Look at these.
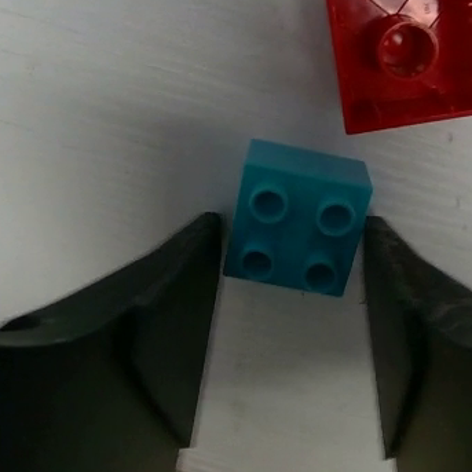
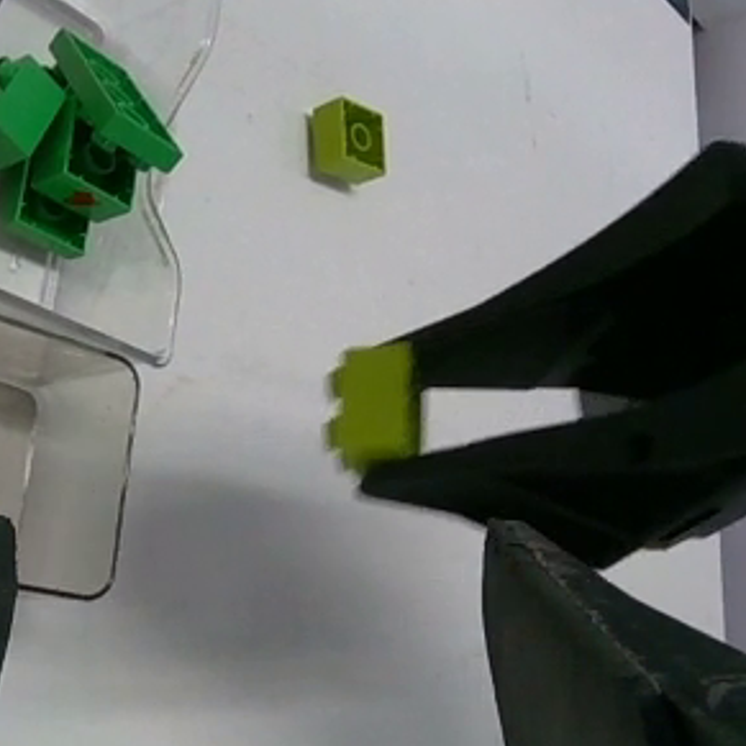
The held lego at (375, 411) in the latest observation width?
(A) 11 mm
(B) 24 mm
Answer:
B
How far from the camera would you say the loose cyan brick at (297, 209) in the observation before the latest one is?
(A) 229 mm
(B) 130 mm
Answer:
B
